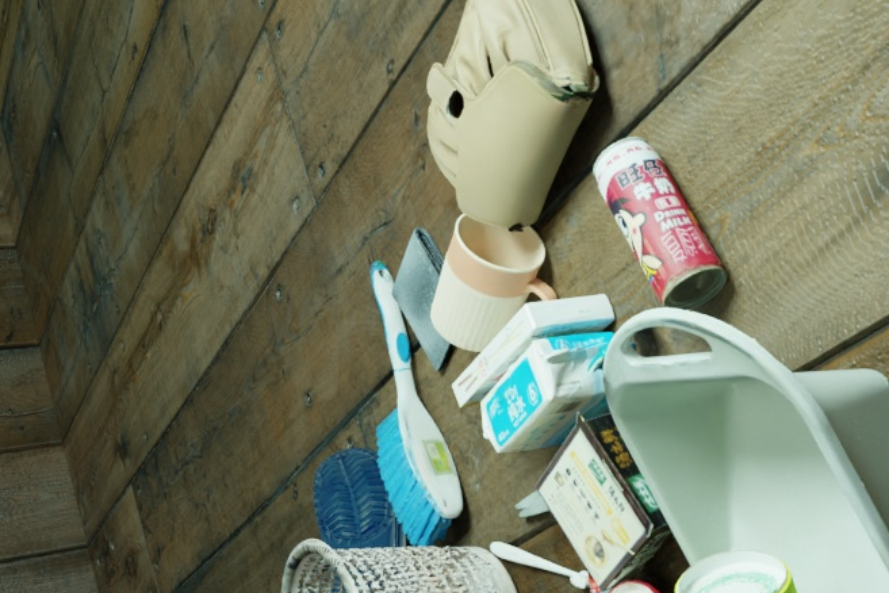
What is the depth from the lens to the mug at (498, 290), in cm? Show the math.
Edges: (477, 219), (477, 353)
True size parallel to the image plane ≈ 12.2 cm
Size in pixels = 353 − 219 = 134 px
Focal length ≈ 1240 px
Distance = focal length × true size / size in pixels = 1240 × 12.2 / 134 = 112.9 cm
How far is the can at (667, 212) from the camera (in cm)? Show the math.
Edges: (613, 143), (703, 305)
True size parallel to the image plane ≈ 14.2 cm
Size in pixels = √((703 − 613)² + (305 − 143)²) = 185 px
Distance = focal length × true size / size in pixels = 1240 × 14.2 / 185 = 95.2 cm
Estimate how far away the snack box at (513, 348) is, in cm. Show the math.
Edges: (451, 385), (609, 298)
True size parallel to the image plane ≈ 15.8 cm
Size in pixels = √((609 − 451)² + (385 − 298)²) = 180 px
Distance = focal length × true size / size in pixels = 1240 × 15.8 / 180 = 108.8 cm
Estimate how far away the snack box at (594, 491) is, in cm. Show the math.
Edges: (569, 435), (647, 562)
True size parallel to the image plane ≈ 12.3 cm
Size in pixels = √((647 − 569)² + (562 − 435)²) = 149 px
Distance = focal length × true size / size in pixels = 1240 × 12.3 / 149 = 102.4 cm
